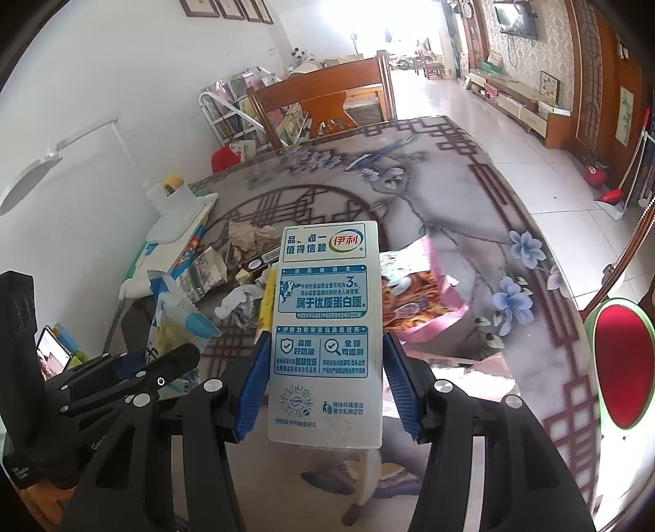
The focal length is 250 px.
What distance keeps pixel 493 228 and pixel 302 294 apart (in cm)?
31.0

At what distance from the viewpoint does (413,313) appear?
0.192 meters

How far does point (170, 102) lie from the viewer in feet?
2.192

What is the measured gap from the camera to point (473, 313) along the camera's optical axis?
0.241 m

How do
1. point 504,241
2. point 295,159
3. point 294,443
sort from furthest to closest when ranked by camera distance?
point 295,159, point 504,241, point 294,443

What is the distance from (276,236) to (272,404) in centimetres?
28.7

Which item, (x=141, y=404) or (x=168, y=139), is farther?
(x=168, y=139)

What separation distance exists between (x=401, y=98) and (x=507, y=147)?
6.111 feet

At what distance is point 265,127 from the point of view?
0.648 metres

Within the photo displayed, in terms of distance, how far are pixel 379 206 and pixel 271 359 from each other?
333 mm

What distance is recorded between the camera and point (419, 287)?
0.709ft

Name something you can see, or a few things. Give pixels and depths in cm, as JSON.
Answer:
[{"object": "pink wrapper", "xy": [421, 298], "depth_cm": 20.2}]

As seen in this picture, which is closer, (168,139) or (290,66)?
(168,139)

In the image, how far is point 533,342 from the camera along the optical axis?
0.196 meters

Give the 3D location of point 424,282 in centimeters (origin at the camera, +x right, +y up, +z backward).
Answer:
(8.7, -0.5, -21.7)

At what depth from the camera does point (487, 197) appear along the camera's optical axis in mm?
329

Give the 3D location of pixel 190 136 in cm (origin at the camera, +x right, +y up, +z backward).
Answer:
(-56.7, 57.6, -81.1)

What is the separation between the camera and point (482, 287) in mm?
255
